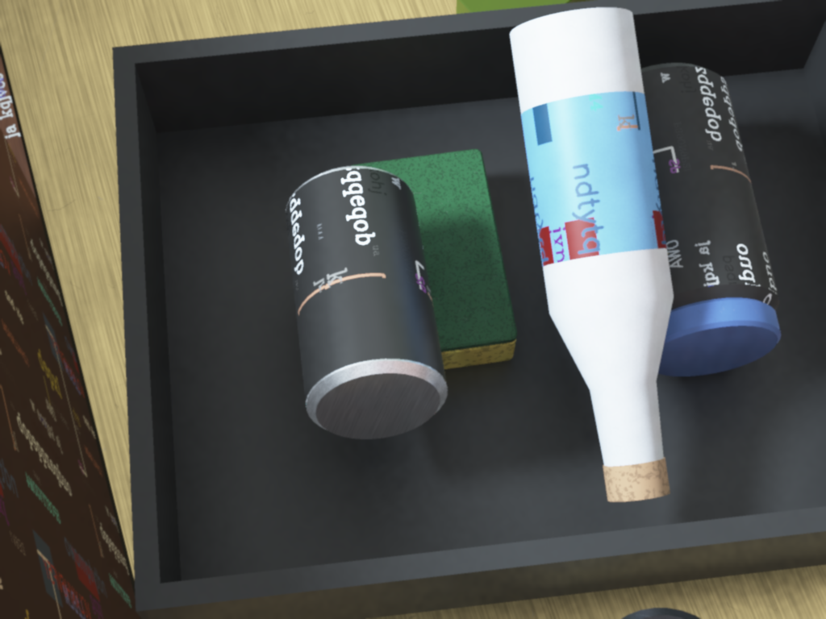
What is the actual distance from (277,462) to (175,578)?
82 mm

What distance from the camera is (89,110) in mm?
833

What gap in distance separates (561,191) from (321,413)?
15.2 centimetres

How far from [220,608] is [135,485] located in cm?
6.9

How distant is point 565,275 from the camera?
0.677m

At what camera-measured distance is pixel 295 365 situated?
76.7 centimetres

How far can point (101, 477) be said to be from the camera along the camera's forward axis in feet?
5.213

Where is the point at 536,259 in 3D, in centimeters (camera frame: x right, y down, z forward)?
(6.8, -2.7, 79.2)

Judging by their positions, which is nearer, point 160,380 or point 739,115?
point 160,380

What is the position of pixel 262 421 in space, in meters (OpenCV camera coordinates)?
(-0.079, 0.058, 0.755)

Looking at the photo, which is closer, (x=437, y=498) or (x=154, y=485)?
(x=154, y=485)

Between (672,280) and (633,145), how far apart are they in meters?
0.076

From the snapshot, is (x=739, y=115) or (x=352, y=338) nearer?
(x=352, y=338)

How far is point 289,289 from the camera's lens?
30.89 inches

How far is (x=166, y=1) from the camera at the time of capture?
0.863 meters

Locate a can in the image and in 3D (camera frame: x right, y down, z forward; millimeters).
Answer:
(364, 305), at (-22, -2, 658)

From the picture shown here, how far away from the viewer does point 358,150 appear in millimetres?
819

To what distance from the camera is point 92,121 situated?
83.0 cm
